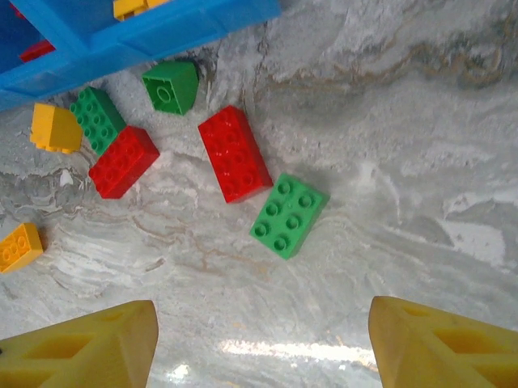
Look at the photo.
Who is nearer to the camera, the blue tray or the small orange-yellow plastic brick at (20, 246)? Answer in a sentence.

Between the small orange-yellow plastic brick at (20, 246) and the blue tray, the nearer to the camera turns out to be the blue tray.

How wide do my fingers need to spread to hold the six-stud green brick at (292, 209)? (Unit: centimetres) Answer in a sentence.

The six-stud green brick at (292, 209) is approximately 3.3 cm in width.

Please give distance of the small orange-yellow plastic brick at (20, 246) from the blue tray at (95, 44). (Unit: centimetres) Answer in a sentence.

The distance separating the small orange-yellow plastic brick at (20, 246) and the blue tray at (95, 44) is roughly 23.3 cm.

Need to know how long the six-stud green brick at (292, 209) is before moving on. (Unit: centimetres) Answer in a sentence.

In real life, the six-stud green brick at (292, 209) is about 4.8 cm long.

